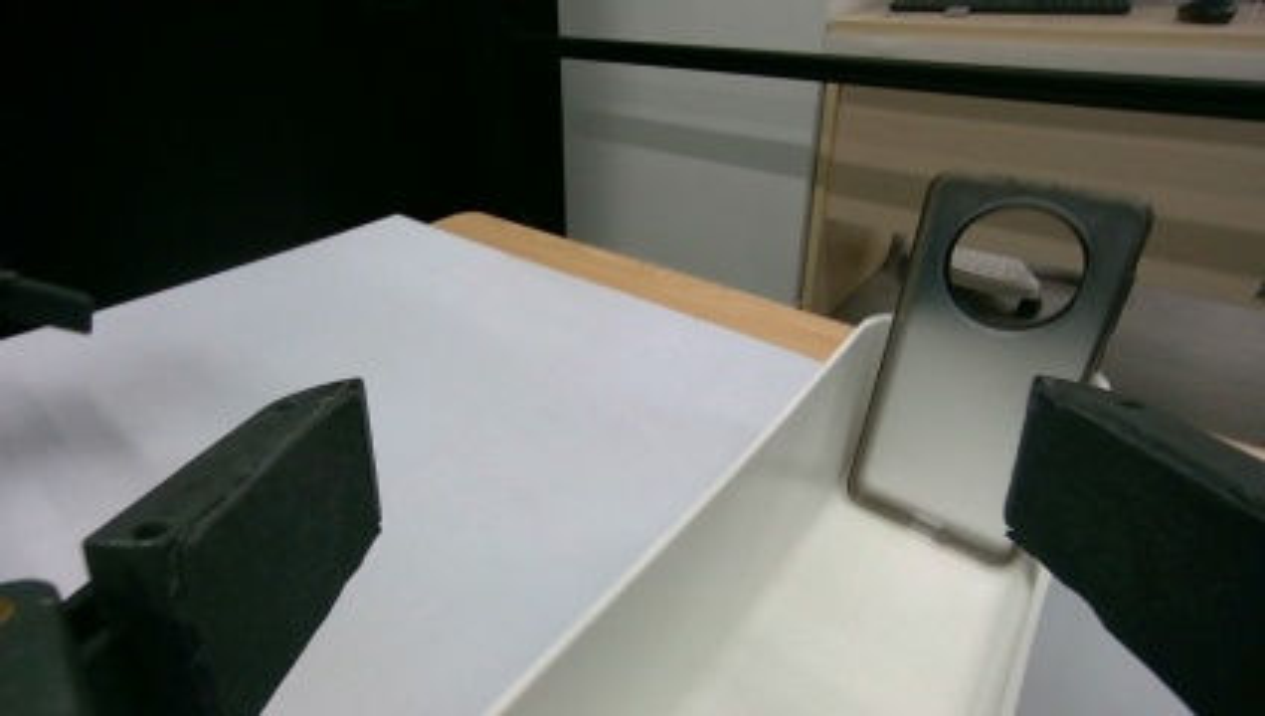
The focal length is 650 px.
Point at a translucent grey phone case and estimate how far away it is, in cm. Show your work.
Position in the image: (959, 368)
Edges: (939, 534), (1046, 186)
Span in pixels = √((1046 - 939)² + (534 - 186)²) = 364 px
Actual span ≈ 16.3 cm
Depth = focal length · actual span / span in pixels = 650 · 16.3 / 364 = 29.1 cm
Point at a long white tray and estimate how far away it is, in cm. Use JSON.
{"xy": [792, 610], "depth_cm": 27.9}
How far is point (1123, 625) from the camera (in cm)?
7.5
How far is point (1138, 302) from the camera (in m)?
1.801
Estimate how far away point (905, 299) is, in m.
0.296
